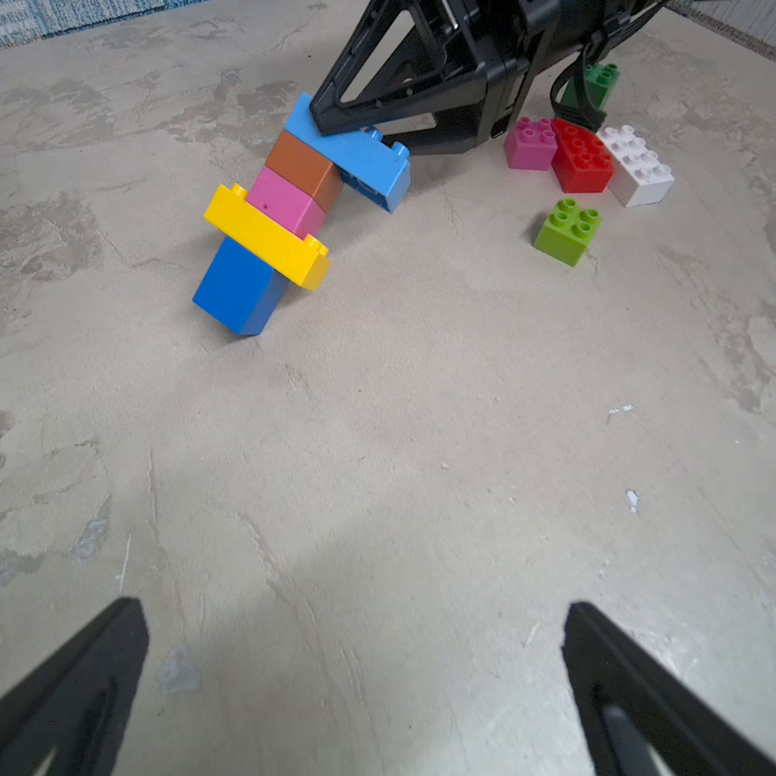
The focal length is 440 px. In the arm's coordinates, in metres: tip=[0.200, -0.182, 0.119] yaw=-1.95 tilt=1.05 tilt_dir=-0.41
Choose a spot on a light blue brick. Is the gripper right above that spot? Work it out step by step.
Light blue brick: at (358, 155)
Where the gripper would land: (349, 649)
Error right in the picture ≈ 0.001 m
Error up in the picture ≈ 0.197 m
Picture right, in the arm's axes = (cos(yaw), sin(yaw)) = (cos(-1.95), sin(-1.95)) = (-0.370, -0.929)
Picture up, in the arm's axes = (-sin(yaw), cos(yaw)) = (0.929, -0.370)
Move = error right × picture right + error up × picture up = 0.001 × (-0.370, -0.929) + 0.197 × (0.929, -0.370) = (0.183, -0.074) m
New position = tip + move = (0.200, -0.182) + (0.183, -0.074) = (0.383, -0.256) m
Length of the move = √(0.183² + (-0.074)²) = 0.197 m
Lined up (within 0.02 m)? 0.197 ≥ 0.02, so no
